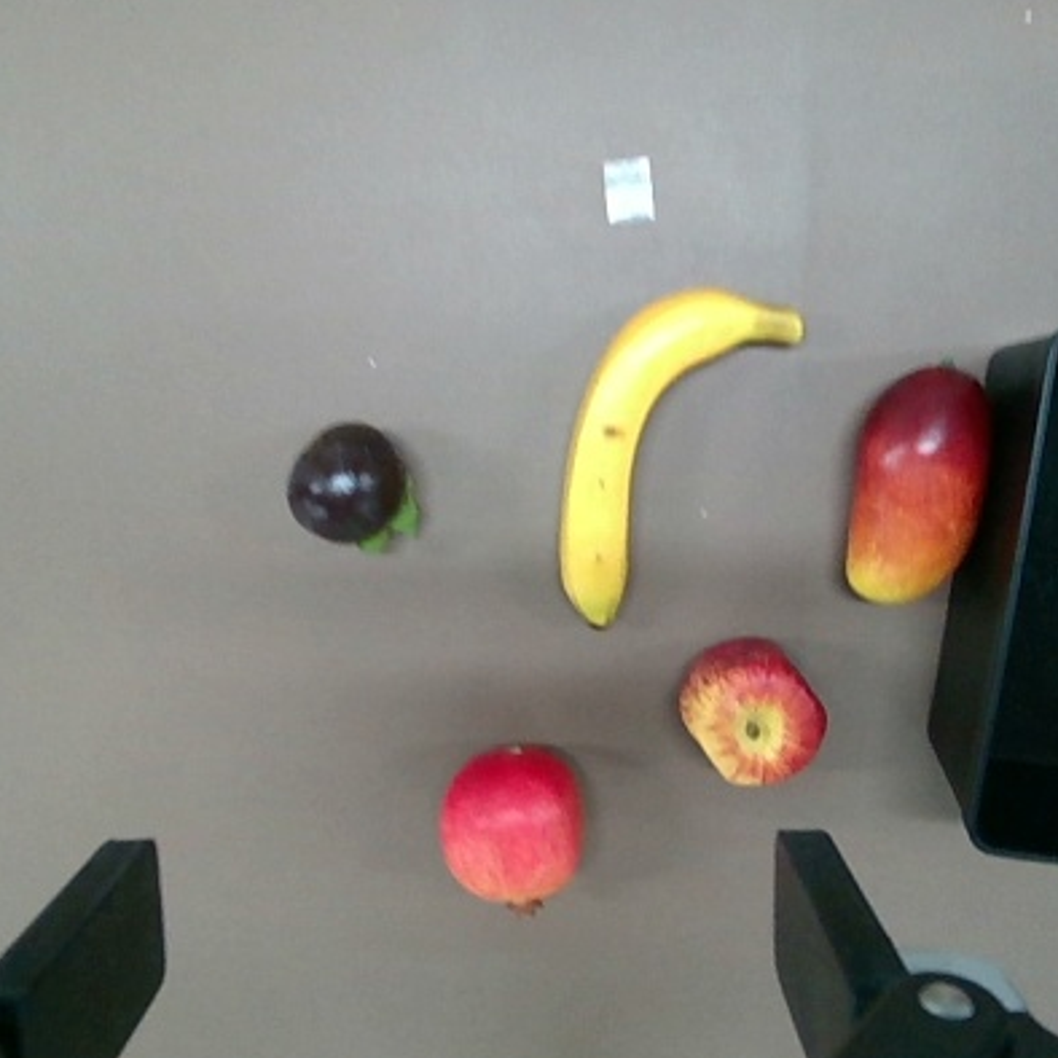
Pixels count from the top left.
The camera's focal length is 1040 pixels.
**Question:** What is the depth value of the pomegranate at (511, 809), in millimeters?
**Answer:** 520 mm

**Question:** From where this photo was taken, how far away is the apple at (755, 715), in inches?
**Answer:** 19.9 in

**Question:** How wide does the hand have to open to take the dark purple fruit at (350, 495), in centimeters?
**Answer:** 5.9 cm

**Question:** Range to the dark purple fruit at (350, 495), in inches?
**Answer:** 20.3 in

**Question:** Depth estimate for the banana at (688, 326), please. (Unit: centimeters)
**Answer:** 51.4 cm

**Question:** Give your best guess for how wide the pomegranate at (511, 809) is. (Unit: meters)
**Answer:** 0.071 m

